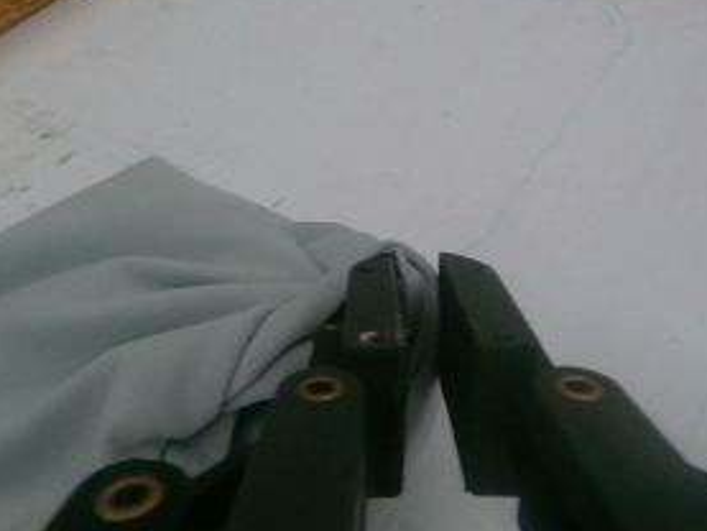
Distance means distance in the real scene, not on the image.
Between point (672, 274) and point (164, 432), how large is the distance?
0.444ft

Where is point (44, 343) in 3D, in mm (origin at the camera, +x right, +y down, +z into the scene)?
(-83, 21, 150)

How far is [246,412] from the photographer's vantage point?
0.425 ft

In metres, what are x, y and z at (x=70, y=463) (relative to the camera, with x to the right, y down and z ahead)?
(-0.066, 0.046, 0.130)

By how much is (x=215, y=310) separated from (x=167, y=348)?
0.015m

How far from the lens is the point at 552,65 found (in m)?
0.220

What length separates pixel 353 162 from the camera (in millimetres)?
212

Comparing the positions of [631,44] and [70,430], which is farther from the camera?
[631,44]

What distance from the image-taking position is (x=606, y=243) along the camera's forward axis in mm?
160

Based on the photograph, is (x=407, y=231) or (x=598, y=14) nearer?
(x=407, y=231)

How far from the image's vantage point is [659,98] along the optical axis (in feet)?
0.634

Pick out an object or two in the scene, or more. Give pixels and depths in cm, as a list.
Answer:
- cloth (82,310): 15.1 cm

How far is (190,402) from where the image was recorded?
12.1 centimetres

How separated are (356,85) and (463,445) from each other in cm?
19.5

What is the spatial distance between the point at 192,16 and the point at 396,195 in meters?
0.220

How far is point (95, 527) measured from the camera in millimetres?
53

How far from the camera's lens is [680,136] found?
7.06 inches

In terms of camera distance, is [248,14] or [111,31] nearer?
[248,14]
